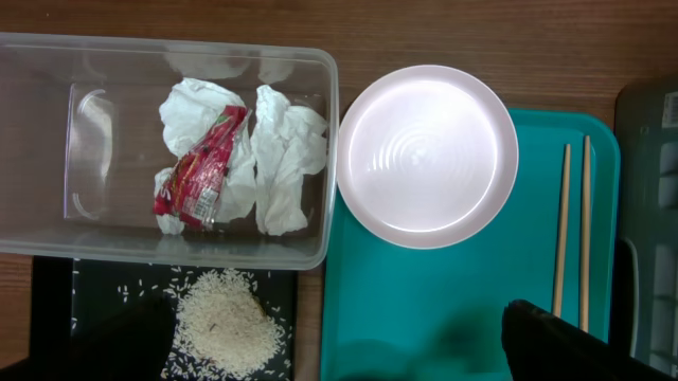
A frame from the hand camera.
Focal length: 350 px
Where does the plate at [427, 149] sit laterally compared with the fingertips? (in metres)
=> For the plate at [427, 149]: 0.094 metres right.
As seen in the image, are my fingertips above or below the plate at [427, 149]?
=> In the image, the fingertips are below the plate at [427, 149].
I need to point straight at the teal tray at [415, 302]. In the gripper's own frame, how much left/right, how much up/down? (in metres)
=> It's 0.084 metres right and 0.205 metres down in the gripper's frame.
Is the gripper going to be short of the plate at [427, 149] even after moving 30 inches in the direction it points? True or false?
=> False
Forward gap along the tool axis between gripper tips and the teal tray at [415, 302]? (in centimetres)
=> Still 21.7 centimetres.
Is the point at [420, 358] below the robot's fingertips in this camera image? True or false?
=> True.
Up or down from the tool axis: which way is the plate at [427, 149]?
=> In gripper coordinates, the vertical direction toward the plate at [427, 149] is down.
